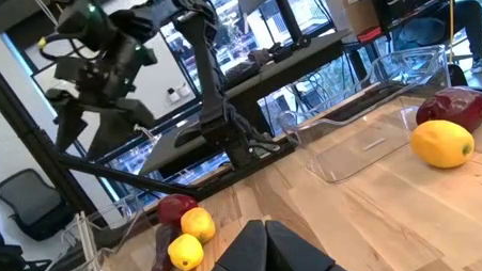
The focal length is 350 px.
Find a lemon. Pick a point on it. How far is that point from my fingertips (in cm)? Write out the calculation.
Where the fingertips would meet: at (270, 234), depth ≈ 10.9 cm
Lemon: at (441, 142), depth ≈ 41.2 cm
Ahead = object depth - fingertip depth = 41.2 - 10.9 = 30.3 cm
Right of the fingertips ≈ 23.5 cm
Down from the fingertips ≈ -5.8 cm
Distance = sqrt(ahead^2 + right^2 + down^2) = sqrt(30.3^2 + 23.5^2 + (-5.8)^2) = 38.8 cm
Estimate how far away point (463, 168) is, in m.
0.410
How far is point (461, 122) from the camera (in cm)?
44.8
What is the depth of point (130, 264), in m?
0.653
